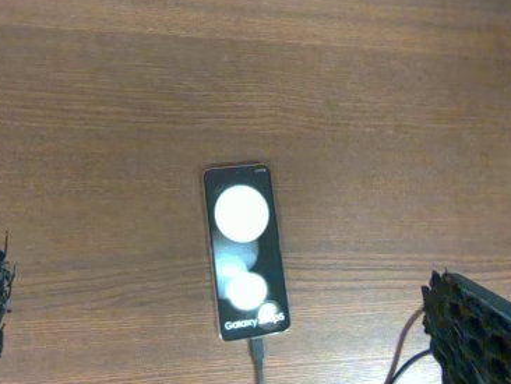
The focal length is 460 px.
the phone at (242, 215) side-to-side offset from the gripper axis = 17mm to the right.
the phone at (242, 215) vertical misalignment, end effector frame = 203mm down.
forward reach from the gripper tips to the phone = 304mm.
